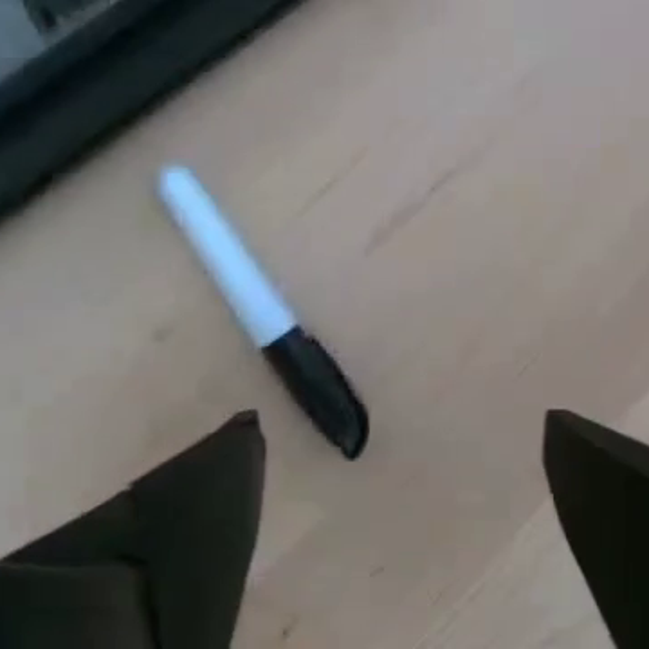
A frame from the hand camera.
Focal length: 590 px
fingertip plane to the marker near (307, 368) (cm): 4
the marker near (307, 368) horizontal side vs hand: left
